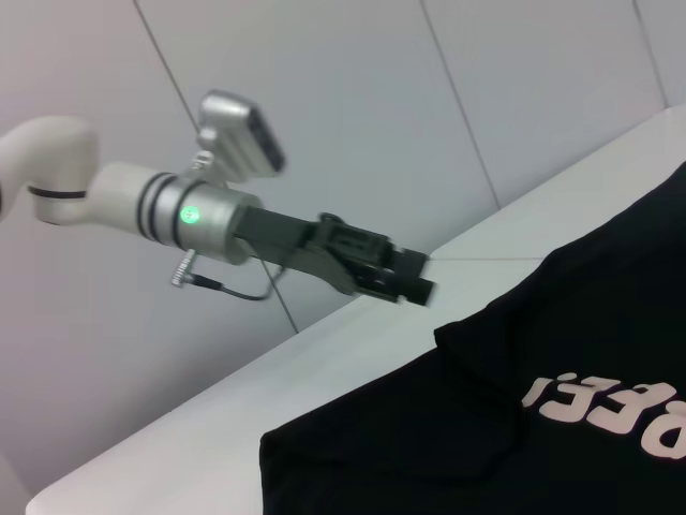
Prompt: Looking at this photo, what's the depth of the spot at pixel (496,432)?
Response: Approximately 43.5 cm

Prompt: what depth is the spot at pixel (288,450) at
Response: Approximately 52.4 cm

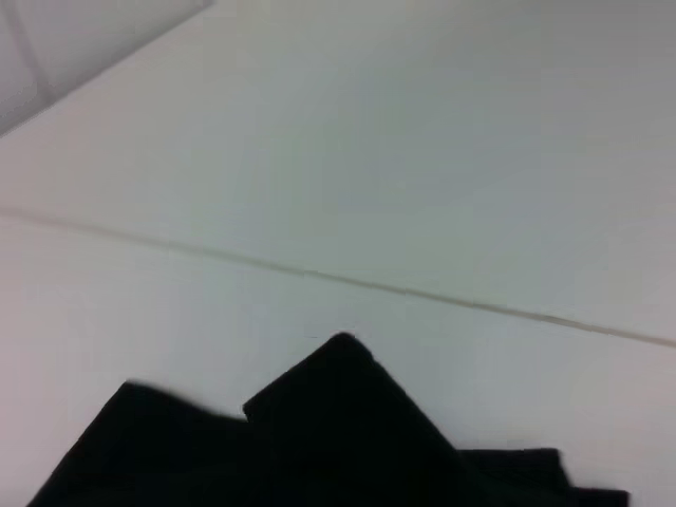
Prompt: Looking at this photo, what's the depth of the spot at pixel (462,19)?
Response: Approximately 69.0 cm

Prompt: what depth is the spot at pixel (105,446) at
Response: Approximately 31.6 cm

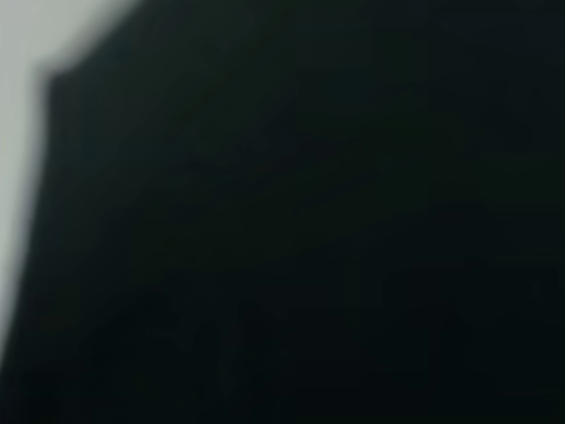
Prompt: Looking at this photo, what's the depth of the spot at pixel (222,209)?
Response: Approximately 53.4 cm

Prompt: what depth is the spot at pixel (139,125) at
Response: Approximately 63.6 cm

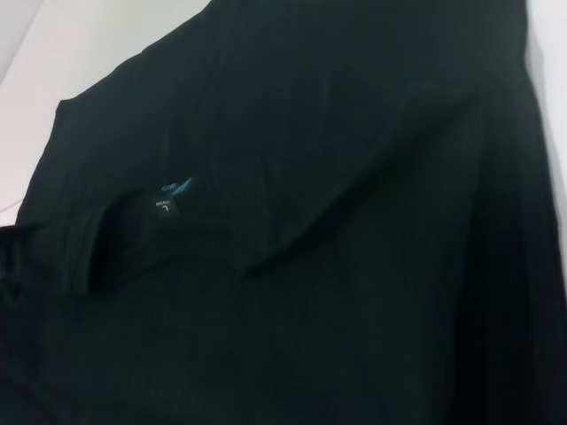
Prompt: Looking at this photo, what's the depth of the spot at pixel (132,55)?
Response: Approximately 59.5 cm

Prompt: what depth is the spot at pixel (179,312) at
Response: Approximately 33.0 cm

